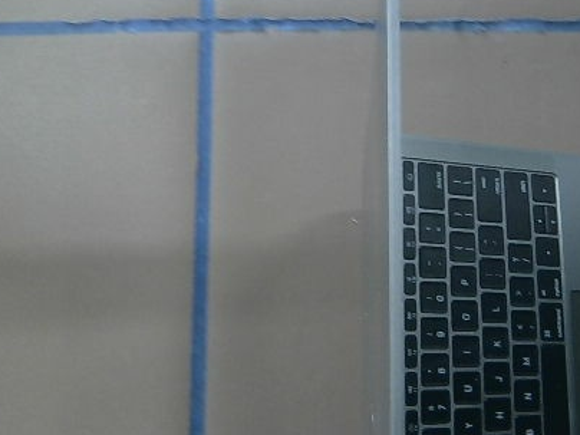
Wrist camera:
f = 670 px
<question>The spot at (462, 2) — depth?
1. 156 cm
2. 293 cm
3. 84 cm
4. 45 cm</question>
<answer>4</answer>
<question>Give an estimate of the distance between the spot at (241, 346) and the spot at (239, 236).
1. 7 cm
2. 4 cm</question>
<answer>1</answer>
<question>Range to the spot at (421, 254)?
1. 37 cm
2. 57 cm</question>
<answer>1</answer>
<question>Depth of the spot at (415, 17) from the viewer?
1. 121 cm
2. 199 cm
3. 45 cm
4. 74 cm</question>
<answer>3</answer>
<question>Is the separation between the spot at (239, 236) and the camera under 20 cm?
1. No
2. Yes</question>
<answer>1</answer>
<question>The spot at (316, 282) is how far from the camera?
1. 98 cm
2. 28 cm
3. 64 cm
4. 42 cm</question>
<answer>4</answer>
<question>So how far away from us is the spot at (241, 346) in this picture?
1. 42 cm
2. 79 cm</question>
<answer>1</answer>
